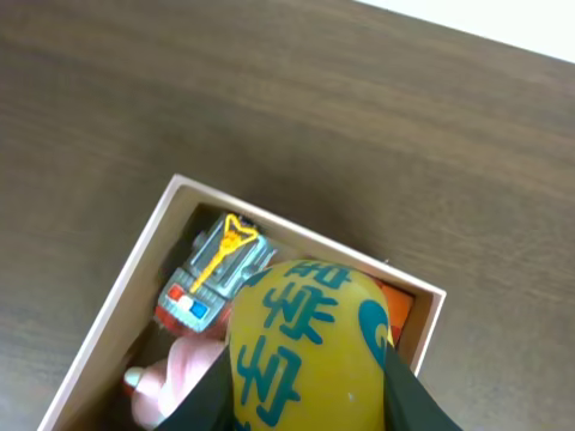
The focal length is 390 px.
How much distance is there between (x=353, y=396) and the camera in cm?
6.7

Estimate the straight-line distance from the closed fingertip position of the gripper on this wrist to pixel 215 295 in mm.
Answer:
184

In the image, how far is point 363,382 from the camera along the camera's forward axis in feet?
0.226

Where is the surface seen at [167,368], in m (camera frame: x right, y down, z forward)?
(-0.077, 0.098, 0.254)

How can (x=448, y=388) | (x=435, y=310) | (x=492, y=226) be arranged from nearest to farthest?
(x=435, y=310), (x=448, y=388), (x=492, y=226)

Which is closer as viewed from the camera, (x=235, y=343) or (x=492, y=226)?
(x=235, y=343)

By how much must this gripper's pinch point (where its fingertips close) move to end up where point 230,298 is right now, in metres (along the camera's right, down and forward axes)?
(-0.044, 0.024, 0.181)

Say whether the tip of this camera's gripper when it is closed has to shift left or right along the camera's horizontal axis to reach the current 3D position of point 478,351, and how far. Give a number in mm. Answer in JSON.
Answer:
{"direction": "right", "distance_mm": 159}

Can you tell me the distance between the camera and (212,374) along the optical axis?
2.84 inches

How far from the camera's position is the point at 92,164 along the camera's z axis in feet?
1.198

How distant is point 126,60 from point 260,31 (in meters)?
0.135

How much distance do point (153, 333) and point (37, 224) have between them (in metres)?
0.145

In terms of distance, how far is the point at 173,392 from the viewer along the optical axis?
25.0 cm

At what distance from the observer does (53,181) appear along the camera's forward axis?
1.189ft

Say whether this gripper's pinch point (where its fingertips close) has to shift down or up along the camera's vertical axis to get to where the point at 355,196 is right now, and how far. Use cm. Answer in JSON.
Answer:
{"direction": "up", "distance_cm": 5.2}

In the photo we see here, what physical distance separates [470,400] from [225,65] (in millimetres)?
377

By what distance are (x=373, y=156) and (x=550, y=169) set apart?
0.172m

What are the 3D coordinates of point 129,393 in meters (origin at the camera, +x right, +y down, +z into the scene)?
(-0.118, 0.134, 0.299)

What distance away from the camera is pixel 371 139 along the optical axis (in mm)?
367

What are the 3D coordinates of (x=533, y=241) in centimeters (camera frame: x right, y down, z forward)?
(22.6, 2.4, 34.3)

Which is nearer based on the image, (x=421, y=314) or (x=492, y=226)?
(x=421, y=314)

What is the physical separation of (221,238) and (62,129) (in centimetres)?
21.6

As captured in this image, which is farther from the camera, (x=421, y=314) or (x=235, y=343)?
(x=421, y=314)

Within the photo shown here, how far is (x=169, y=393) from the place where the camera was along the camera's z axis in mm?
253

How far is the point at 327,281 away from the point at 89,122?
366mm

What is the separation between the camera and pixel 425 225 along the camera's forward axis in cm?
34.7

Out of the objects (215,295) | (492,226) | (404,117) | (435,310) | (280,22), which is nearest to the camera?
(435,310)
